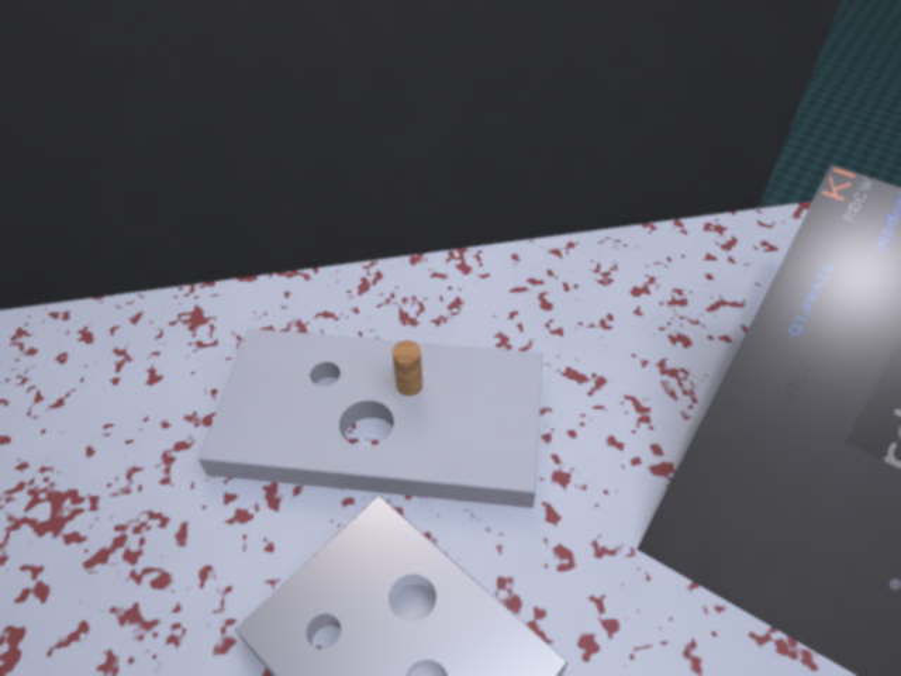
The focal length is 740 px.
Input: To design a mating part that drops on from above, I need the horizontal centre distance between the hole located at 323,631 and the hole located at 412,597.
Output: approximately 3 centimeters
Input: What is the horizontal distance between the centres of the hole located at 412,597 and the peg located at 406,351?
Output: approximately 9 centimeters
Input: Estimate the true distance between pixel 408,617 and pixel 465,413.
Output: approximately 8 centimeters
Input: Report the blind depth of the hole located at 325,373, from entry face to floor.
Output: approximately 1 centimeter
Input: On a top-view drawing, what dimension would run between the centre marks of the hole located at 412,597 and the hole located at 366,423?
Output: approximately 8 centimeters
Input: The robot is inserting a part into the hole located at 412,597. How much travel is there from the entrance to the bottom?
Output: approximately 1 centimeter
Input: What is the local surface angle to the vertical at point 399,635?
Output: approximately 90°
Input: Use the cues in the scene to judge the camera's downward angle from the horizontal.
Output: approximately 51°
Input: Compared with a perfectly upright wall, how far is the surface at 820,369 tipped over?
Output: approximately 52°
